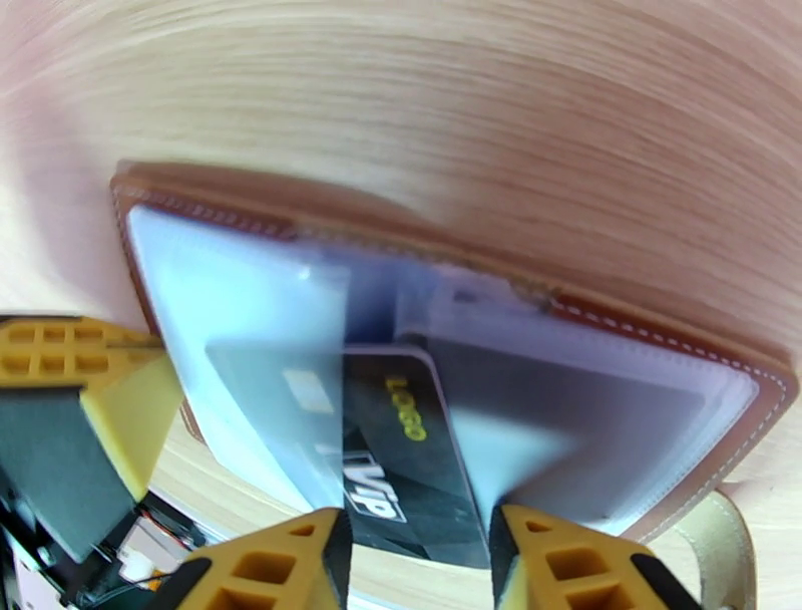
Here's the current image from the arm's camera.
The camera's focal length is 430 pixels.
Question: the move, not forward, that aims the claw at the grey card at [271, 390]?
Answer: Just 3.4 centimetres to the left and 2.9 centimetres up.

Question: Which is closer to the manipulator's fingertips, the black plastic credit card at [401, 472] or the open brown leather card holder at [653, 326]?
Answer: The black plastic credit card is nearest.

Question: I need the approach-axis distance from the fingertips to the grey card at [271, 390].
Answer: 1.4 centimetres from the fingertips.

